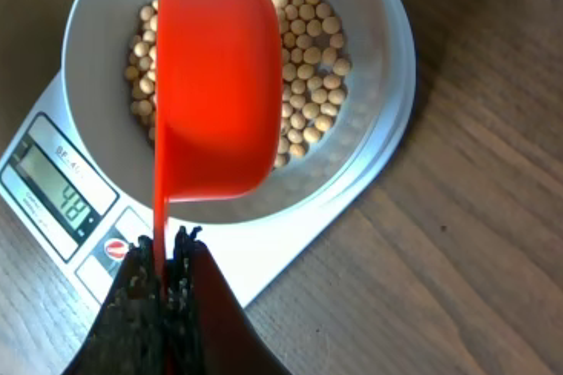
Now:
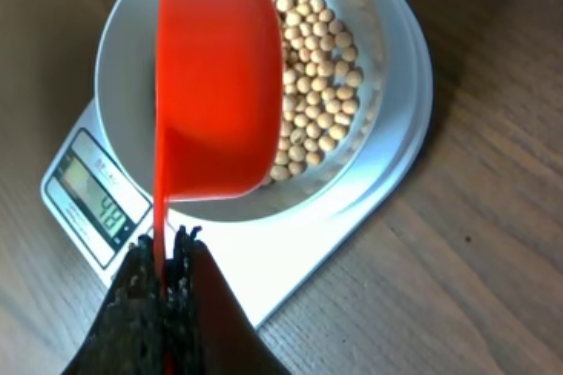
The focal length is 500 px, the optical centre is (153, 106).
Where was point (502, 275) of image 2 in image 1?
[475, 264]
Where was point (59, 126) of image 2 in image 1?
[14, 110]
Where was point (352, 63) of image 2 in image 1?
[340, 50]
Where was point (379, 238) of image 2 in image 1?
[355, 228]
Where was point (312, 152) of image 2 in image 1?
[295, 144]
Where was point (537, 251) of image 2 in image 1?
[510, 239]
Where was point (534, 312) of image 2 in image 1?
[504, 299]
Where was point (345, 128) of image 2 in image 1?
[332, 119]
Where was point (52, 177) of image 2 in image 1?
[7, 164]
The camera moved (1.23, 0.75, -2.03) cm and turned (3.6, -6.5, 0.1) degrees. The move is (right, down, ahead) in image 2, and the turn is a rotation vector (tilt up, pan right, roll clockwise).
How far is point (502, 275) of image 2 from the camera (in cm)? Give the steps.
Match in image 1: (475, 264)
Lens distortion: small
With the camera's turn undone = (475, 264) rotated by (-3.6, 6.5, -0.1) degrees = (572, 314)
Disparity in x = 572 - 502 = 70 px
Pixels from centre = 572 - 153 = 419 px
Depth = (focal length * move right - pixels from centre * move ahead) / disparity = (500 * 1.23 - 419 * (-2.03)) / 70 = (615 - (-850.57)) / 70 = 1465.57 / 70 = 20.9 cm
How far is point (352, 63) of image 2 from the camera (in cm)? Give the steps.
Match in image 1: (340, 50)
Lens distortion: small
With the camera's turn undone = (340, 50) rotated by (-3.6, 6.5, -0.1) degrees = (407, 79)
Disparity in x = 407 - 352 = 55 px
Pixels from centre = 407 - 153 = 254 px
Depth = (focal length * move right - pixels from centre * move ahead) / disparity = (500 * 1.23 - 254 * (-2.03)) / 55 = (615 - (-515.62)) / 55 = 1130.62 / 55 = 20.6 cm
